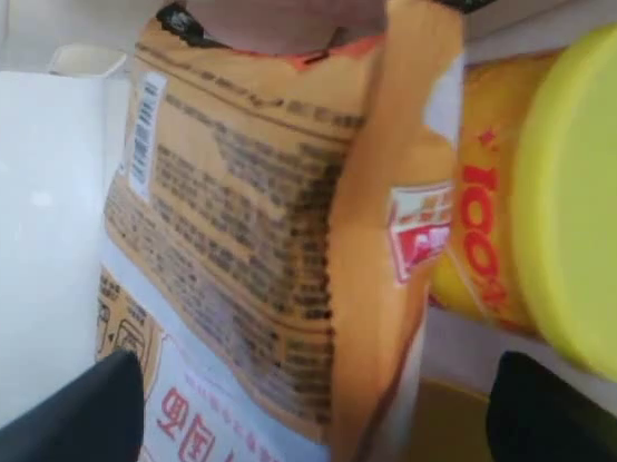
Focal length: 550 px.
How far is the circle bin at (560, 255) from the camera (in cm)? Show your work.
True size: about 5.5 cm
Edges: (555, 51), (555, 347)
Size in the image = 347 - 51 = 296 px
Distance from the camera = focal length * true size / size in the image = 550 * 5.5 / 296 = 10.2 cm
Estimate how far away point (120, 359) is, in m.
0.107
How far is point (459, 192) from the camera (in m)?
0.109
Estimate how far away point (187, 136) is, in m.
0.124
